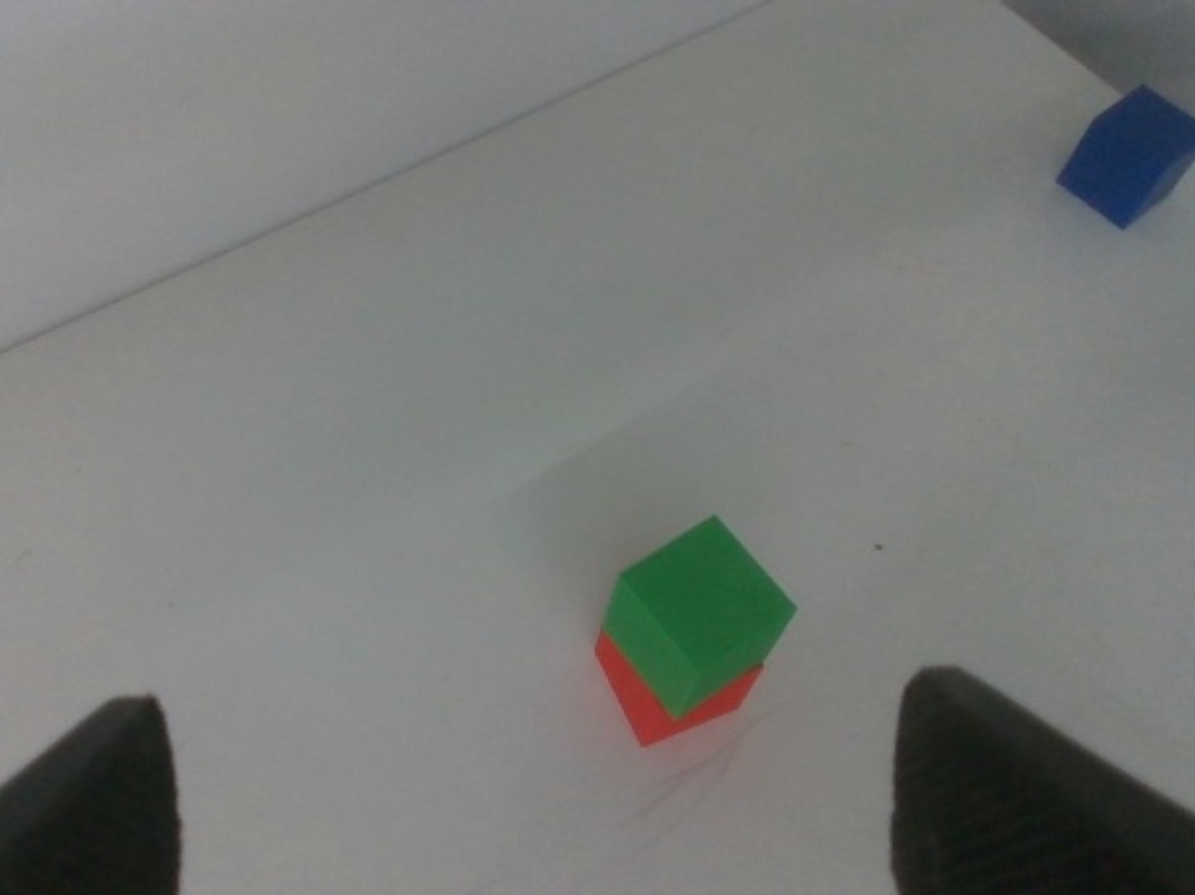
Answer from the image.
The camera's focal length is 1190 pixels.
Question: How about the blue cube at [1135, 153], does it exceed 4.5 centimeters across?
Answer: yep

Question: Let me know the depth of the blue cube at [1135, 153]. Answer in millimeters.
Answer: 700 millimeters

